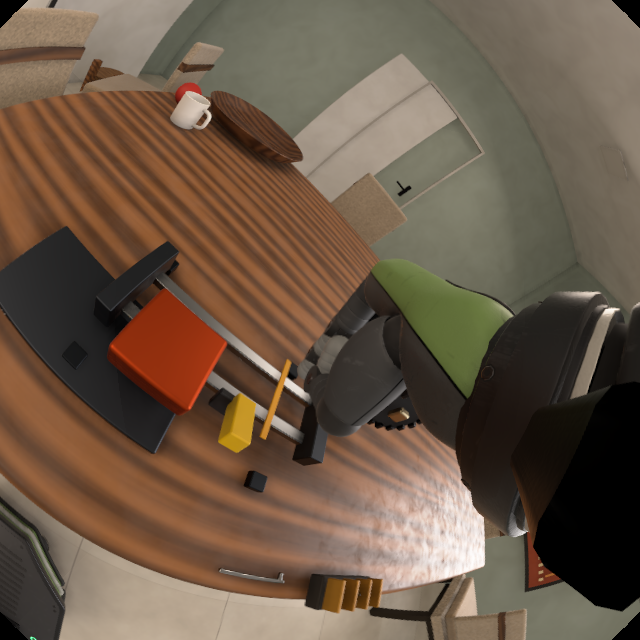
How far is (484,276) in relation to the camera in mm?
3174

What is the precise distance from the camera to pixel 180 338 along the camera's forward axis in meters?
0.22

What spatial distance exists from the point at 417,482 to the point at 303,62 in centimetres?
359.7

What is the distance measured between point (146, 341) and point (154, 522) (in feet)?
0.58

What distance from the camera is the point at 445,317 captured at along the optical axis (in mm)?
68

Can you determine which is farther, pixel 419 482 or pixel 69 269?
pixel 419 482

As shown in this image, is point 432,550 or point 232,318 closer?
point 232,318

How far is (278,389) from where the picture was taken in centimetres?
31.4

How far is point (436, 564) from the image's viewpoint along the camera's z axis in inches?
15.93

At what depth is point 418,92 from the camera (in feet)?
6.16

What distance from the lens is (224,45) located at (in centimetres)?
175.2

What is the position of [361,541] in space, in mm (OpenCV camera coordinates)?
(68, 364, 317)

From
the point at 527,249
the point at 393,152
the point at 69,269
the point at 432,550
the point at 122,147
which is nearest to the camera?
the point at 69,269

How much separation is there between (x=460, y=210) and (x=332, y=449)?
329.2 centimetres

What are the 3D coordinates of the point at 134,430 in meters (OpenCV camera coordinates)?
(-0.175, 0.104, 0.188)

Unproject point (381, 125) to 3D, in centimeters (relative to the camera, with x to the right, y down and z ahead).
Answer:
(66.3, -209.6, 221.5)

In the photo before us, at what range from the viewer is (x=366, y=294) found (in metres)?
0.12

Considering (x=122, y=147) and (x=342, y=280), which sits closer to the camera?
(x=122, y=147)

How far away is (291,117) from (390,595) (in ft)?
14.90

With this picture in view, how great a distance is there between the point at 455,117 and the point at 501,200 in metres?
1.19

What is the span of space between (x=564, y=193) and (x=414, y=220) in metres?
2.21

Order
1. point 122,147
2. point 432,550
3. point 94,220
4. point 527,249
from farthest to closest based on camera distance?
point 527,249 > point 432,550 > point 122,147 > point 94,220

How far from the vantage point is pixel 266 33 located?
1655 millimetres
